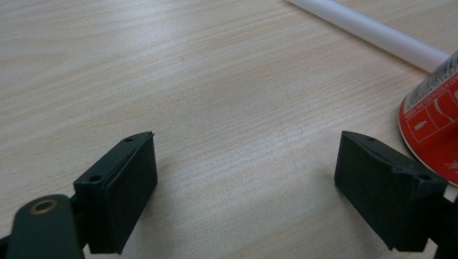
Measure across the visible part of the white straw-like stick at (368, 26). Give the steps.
True size ≈ 1.1 cm
Edges: (364, 38), (372, 20)
Apparent size = sqrt((372 - 364)^2 + (38 - 20)^2) = 20 px
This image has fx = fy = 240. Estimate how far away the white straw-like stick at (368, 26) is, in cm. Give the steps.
Distance = focal length * true size / apparent size = 240 * 1.1 / 20 = 13.2 cm
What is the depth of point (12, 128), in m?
0.114
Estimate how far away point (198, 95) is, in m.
0.125
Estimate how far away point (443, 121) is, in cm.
8.9
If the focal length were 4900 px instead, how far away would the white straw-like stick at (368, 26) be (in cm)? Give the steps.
Distance = focal length * true size / apparent size = 4900 * 1.1 / 20 = 269.5 cm
